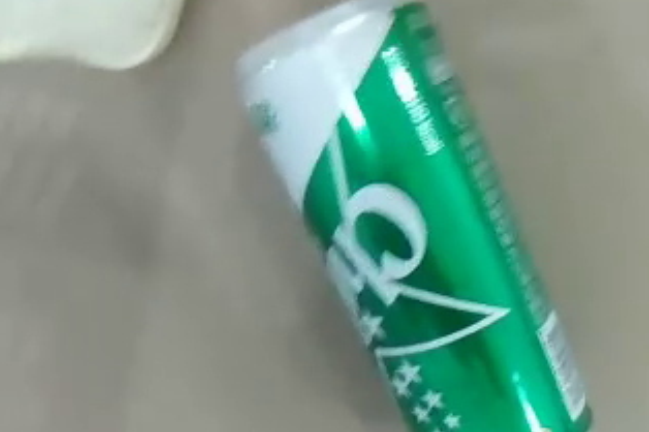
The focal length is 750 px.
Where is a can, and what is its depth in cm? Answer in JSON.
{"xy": [356, 102], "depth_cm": 16.7}
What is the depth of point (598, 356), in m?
0.239
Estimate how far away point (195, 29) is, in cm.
19.8
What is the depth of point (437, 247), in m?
0.178
